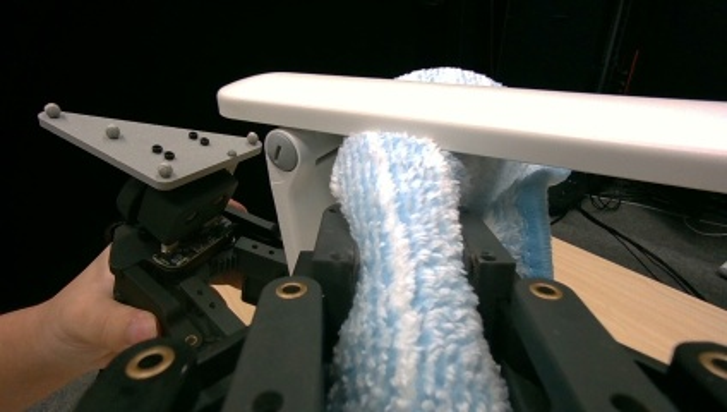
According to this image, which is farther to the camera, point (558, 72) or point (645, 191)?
point (645, 191)

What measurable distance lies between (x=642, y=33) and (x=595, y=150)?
2173 millimetres

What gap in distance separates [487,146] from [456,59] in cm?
159.9

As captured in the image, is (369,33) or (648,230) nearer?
(369,33)

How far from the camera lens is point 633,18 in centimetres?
171.3

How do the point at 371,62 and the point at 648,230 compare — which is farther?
the point at 648,230

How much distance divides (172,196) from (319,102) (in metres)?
0.100

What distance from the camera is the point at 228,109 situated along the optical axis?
0.443 feet

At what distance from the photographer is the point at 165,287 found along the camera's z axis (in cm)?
18.8

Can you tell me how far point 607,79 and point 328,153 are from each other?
2.216 m

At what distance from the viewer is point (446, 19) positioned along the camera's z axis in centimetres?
150.1

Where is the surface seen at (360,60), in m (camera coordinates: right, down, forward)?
(-0.007, -0.532, 1.371)

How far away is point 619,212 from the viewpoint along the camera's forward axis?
5.921 feet

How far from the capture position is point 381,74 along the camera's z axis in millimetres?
1461

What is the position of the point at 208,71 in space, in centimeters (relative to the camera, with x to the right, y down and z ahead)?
(-42.4, -36.7, 101.7)

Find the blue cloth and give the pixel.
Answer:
(412, 258)

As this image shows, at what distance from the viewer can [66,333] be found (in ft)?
0.654

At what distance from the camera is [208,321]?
17.7cm
